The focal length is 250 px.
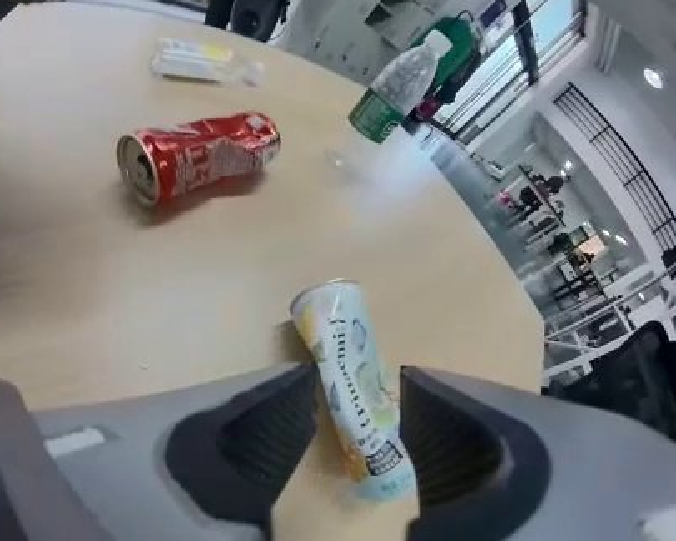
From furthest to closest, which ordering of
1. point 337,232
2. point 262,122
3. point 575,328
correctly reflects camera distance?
point 575,328 > point 337,232 > point 262,122

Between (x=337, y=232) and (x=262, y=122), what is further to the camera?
(x=337, y=232)

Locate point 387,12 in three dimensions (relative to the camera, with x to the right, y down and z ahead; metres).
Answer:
(0.347, -1.987, 1.330)

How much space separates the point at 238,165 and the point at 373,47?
7.194ft

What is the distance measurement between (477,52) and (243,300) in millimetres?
3390

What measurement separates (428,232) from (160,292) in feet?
1.326

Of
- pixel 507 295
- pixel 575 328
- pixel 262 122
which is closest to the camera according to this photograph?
pixel 262 122

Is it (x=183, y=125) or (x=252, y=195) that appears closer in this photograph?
(x=183, y=125)

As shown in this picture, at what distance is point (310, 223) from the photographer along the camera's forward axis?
0.882 ft

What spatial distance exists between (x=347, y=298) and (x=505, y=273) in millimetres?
598

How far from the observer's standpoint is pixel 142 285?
146 millimetres

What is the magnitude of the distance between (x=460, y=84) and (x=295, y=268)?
3.361 metres

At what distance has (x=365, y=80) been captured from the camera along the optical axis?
187.5 centimetres

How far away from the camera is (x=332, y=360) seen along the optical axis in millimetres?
149

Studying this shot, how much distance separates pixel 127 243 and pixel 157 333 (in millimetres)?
68

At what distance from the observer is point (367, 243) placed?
0.308 m

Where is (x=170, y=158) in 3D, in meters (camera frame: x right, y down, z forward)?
(-0.117, -0.074, 0.147)

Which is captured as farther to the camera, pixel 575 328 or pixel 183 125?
pixel 575 328

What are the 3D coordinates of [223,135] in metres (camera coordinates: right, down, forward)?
(-0.099, -0.112, 0.186)

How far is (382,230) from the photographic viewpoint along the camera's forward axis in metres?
0.343

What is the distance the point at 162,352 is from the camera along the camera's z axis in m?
0.136

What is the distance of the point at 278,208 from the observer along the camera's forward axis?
253 millimetres

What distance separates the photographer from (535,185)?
9.473 feet
